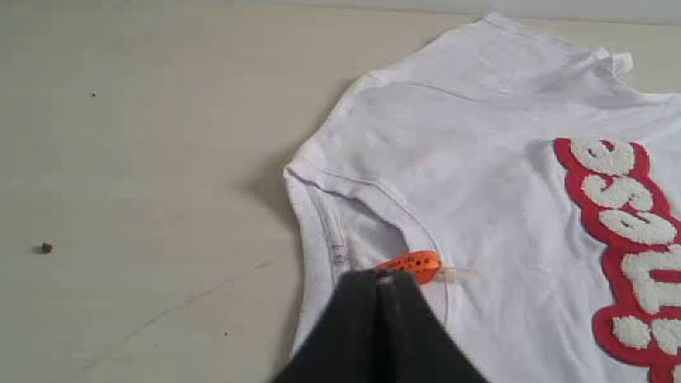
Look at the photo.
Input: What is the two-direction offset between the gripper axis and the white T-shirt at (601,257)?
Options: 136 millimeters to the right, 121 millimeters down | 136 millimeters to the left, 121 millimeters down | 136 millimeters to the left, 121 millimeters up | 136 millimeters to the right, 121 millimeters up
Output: 136 millimeters to the right, 121 millimeters down
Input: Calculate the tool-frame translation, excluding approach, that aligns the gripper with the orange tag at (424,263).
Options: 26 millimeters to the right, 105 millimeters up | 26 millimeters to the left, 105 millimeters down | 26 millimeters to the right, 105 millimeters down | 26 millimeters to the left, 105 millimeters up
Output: 26 millimeters to the right, 105 millimeters down
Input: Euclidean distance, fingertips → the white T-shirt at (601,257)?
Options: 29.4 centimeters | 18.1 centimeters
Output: 29.4 centimeters
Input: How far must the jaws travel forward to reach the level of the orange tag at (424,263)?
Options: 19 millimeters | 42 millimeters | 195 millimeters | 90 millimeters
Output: 195 millimeters
